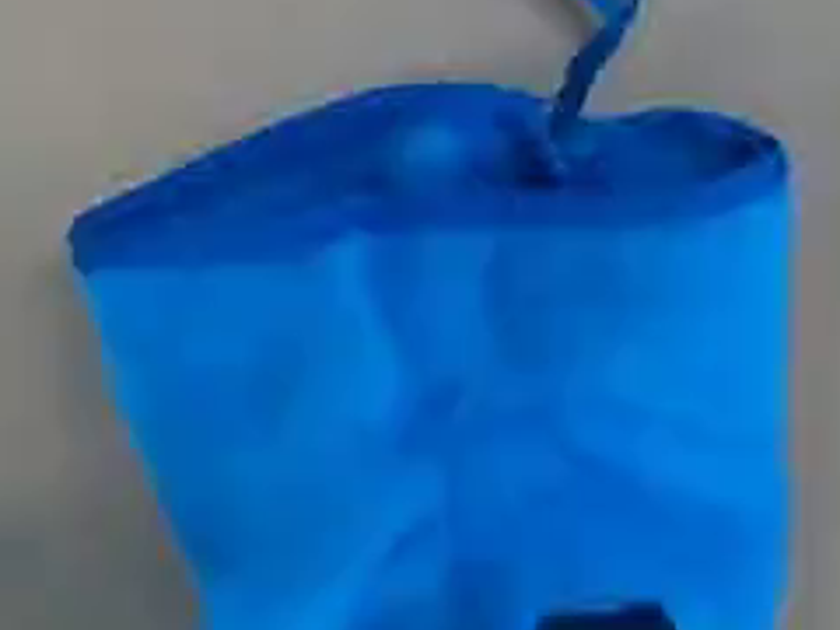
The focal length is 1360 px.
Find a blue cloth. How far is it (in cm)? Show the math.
Pixel: (446, 337)
Edges: (172, 523), (784, 427)
Span in pixels = sqrt((784 - 172)**2 + (523 - 427)**2) = 619 px
Physical span ~ 9.2 cm
Distance from the camera = focal length * physical span / span in pixels = 1360 * 9.2 / 619 = 20.2 cm
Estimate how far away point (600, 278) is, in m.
0.19
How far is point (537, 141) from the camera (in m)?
0.21
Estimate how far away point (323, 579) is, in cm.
19.9
